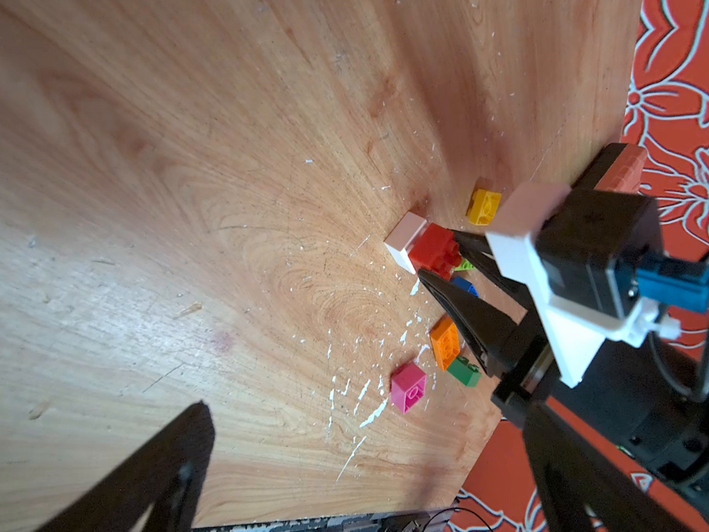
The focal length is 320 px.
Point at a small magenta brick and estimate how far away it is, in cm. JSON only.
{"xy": [407, 382], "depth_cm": 31.7}
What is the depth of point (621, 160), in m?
0.49
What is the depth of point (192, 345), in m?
0.17
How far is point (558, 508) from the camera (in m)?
0.08
